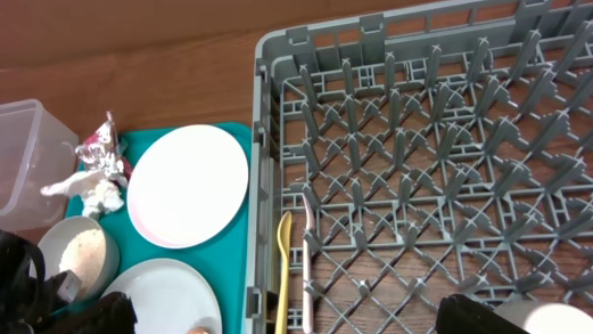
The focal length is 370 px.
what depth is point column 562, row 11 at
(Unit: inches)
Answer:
18.0 in.
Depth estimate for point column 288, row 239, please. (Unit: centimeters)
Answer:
44.2 cm.
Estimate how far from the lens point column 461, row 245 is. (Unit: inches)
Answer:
16.2 in.
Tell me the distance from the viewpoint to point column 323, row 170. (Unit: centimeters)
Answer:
49.4 cm.
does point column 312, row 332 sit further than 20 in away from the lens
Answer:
No.
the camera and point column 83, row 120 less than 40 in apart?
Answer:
Yes.
